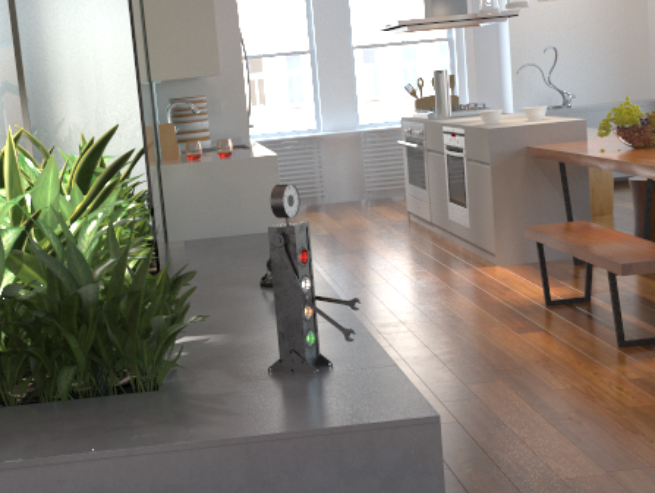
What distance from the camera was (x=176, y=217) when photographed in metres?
7.46

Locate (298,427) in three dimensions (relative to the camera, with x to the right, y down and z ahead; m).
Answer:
(-0.07, 0.46, 3.26)

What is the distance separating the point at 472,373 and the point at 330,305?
28.0 inches

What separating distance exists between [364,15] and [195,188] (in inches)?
223

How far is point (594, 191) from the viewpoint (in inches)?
391

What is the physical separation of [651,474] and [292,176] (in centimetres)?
888

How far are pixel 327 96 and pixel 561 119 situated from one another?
4.76m

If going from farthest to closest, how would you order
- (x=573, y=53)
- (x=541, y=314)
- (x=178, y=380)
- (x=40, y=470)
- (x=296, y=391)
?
(x=573, y=53) > (x=541, y=314) > (x=178, y=380) > (x=296, y=391) > (x=40, y=470)

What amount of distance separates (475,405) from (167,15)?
347 cm

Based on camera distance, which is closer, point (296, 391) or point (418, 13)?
point (296, 391)

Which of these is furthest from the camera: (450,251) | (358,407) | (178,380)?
(450,251)

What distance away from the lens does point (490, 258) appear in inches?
321

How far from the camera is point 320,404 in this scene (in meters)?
3.48

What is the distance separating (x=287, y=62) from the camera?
12.6m

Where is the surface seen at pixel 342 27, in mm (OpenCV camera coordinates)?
(133, -2076, 12523)

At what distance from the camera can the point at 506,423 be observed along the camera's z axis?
14.8ft

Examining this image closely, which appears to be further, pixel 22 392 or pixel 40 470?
pixel 22 392

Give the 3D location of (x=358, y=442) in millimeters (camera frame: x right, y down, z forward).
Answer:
(77, 493, 3259)

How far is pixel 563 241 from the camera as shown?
6.05 m

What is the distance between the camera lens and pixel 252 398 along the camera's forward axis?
361 centimetres

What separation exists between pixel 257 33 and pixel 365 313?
6.33 m

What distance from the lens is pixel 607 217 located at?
9.80 m
